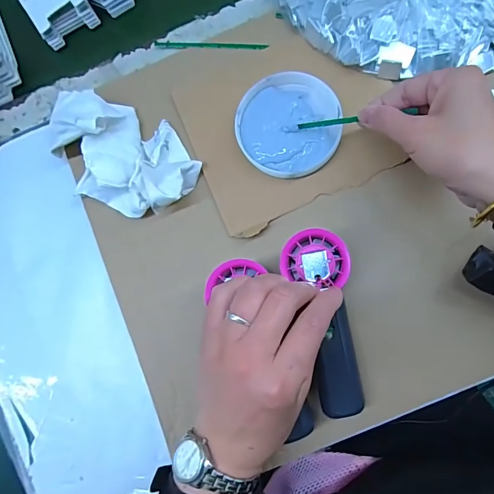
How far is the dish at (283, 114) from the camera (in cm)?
36.8
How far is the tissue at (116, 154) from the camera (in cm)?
36.1
